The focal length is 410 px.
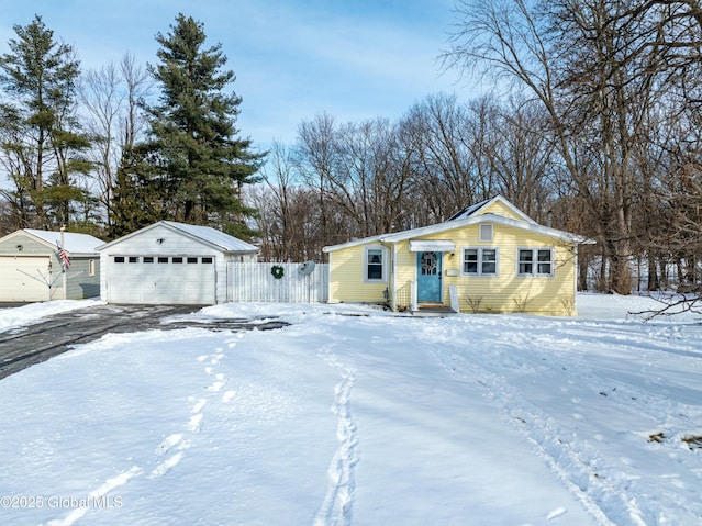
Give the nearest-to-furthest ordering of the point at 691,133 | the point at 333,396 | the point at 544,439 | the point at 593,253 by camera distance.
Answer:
the point at 544,439, the point at 333,396, the point at 691,133, the point at 593,253

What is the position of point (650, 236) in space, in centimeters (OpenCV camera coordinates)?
(341, -30, 472)

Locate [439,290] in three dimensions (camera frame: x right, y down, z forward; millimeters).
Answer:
(3153, 973, 14699)

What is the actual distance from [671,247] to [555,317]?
9.59m

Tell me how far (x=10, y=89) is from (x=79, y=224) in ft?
26.2

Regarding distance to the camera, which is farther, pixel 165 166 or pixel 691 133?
pixel 165 166

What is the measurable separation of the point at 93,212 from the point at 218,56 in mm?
12608

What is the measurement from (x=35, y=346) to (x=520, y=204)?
2726 cm

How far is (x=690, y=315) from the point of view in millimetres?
13436

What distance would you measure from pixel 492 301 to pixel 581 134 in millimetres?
7503

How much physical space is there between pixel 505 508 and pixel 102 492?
2962 millimetres

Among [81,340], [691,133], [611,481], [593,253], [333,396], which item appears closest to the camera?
[611,481]

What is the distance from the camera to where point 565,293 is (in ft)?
46.9

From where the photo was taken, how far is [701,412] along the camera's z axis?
478cm

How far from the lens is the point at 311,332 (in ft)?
33.1

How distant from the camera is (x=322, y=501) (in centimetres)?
303

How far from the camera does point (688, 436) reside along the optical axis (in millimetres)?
4188

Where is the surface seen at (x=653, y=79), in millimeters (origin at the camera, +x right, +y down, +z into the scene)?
(4939, -2999, 6787)

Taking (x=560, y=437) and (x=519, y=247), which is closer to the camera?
(x=560, y=437)

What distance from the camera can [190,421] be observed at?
450 cm

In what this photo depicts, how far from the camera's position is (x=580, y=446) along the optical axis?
3.88m

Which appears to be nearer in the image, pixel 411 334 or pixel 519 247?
pixel 411 334

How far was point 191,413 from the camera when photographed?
15.5ft
